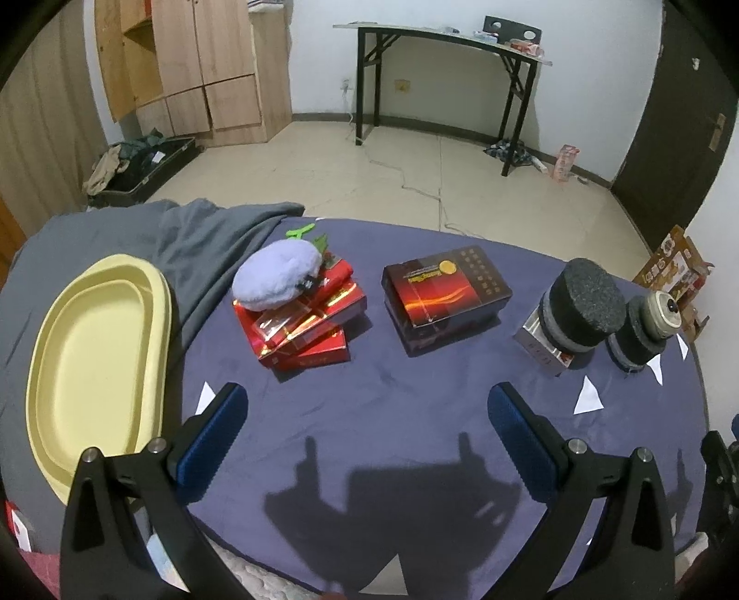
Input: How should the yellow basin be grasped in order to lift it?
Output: It should be grasped securely by its rim and kept level while being raised.
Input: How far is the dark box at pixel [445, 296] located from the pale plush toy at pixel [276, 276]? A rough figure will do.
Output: About 4in.
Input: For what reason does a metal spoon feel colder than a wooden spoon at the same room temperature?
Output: Metal conducts heat away from the hand more rapidly than wood does.
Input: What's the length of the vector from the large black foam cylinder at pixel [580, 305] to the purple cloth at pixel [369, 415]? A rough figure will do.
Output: About 7in.
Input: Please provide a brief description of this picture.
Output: A two-jawed gripper is positioned over a cloth-covered surface holding assorted objects, with a cabinet, a narrow table and a dark door in the room beyond.
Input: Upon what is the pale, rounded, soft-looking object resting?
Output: A stack of red boxes
